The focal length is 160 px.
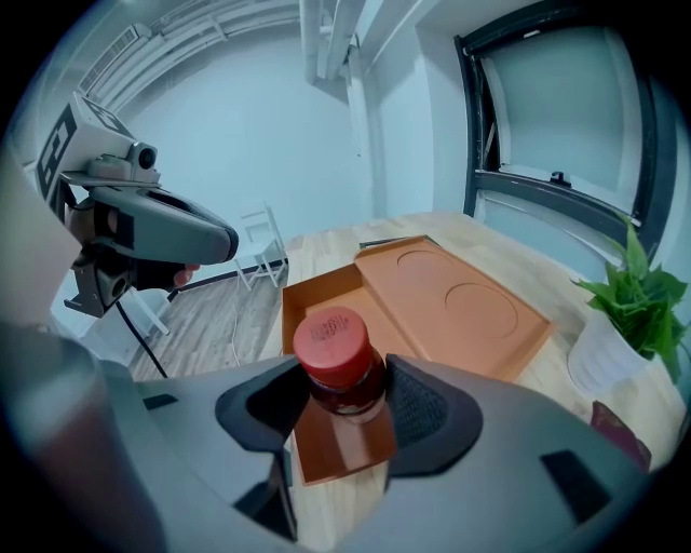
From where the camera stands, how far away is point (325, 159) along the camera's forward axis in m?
1.491

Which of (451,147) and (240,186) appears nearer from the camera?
(451,147)

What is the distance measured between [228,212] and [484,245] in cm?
221.5

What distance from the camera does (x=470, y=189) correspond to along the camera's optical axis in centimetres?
77.5

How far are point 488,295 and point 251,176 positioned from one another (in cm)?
204.6

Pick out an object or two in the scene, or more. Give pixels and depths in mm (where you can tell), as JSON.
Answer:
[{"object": "red cap", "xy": [337, 355], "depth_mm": 67}, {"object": "box tray", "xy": [314, 314]}]

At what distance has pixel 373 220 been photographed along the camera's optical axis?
0.672 meters

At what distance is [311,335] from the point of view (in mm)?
78

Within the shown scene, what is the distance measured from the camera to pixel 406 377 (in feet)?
0.249

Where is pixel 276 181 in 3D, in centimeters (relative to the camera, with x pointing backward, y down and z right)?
(-152.3, -99.2, -75.3)

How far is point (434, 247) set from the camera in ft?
0.845

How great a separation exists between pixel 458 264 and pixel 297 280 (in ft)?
1.066

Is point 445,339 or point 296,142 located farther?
point 296,142

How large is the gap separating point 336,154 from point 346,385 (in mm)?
1929

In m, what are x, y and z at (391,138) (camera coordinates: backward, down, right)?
(-1.042, -1.071, 0.342)

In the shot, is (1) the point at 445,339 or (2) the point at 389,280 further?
(2) the point at 389,280

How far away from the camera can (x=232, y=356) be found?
1.008 meters

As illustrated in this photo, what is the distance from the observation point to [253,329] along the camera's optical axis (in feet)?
4.009
